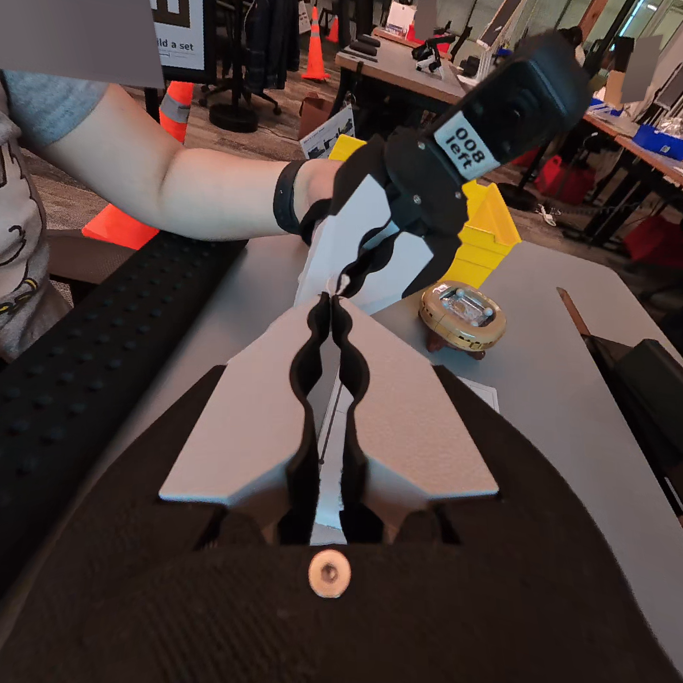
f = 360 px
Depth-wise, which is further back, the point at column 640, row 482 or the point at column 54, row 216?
the point at column 54, row 216
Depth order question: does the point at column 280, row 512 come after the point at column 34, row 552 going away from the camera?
nope
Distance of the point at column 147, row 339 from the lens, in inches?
12.2 inches
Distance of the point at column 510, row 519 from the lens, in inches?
2.5 inches
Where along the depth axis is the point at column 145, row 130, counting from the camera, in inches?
14.0 inches
